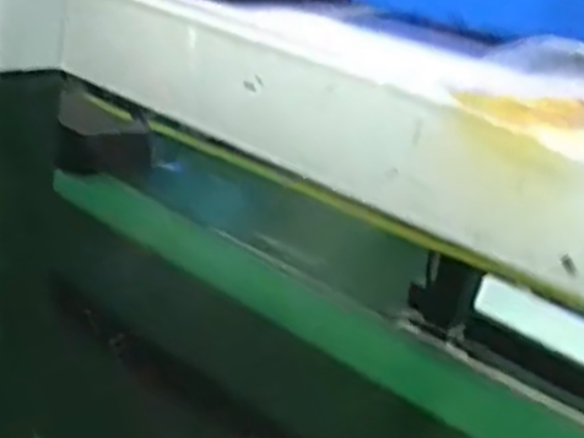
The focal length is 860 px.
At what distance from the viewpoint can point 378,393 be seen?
3.502 feet

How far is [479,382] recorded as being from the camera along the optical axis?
1.121 meters

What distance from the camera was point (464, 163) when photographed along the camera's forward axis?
32.1 cm

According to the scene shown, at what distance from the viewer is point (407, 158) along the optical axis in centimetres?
33.4

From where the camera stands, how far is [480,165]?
12.45 inches

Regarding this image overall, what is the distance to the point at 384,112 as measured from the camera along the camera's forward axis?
338 mm

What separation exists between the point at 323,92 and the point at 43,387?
2.068ft

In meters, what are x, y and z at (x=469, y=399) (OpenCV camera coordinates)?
(0.225, 0.234, 1.137)

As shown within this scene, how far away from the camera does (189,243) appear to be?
133.3 cm

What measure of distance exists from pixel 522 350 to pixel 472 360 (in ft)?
0.197

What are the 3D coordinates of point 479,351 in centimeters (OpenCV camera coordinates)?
(23.3, 16.9, 112.0)

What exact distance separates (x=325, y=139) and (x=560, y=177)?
101 millimetres

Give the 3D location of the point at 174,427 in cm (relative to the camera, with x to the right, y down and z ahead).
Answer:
(-12.6, 22.3, 90.3)

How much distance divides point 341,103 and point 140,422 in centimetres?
62.7

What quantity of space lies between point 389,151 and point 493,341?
0.833 meters

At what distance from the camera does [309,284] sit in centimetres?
129.0

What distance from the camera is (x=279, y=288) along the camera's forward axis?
1299 millimetres
